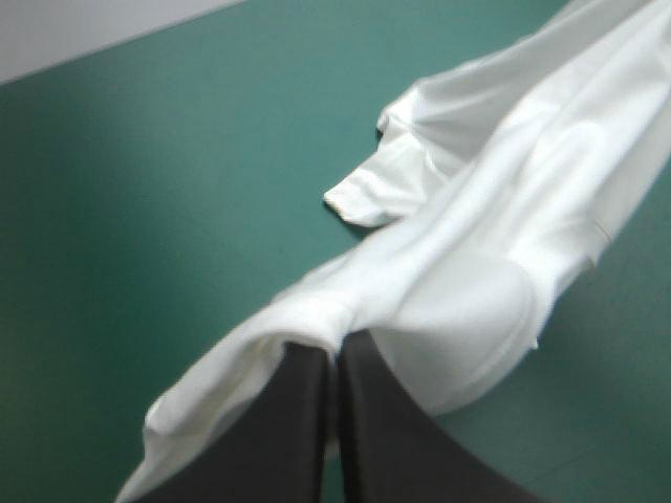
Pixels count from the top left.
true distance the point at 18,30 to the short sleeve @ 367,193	20 inches.
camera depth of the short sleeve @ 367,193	21 inches.
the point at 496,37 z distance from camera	26 inches.
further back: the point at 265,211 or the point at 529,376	The point at 265,211.
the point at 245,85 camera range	25 inches.
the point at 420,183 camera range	21 inches.
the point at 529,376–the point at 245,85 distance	17 inches.
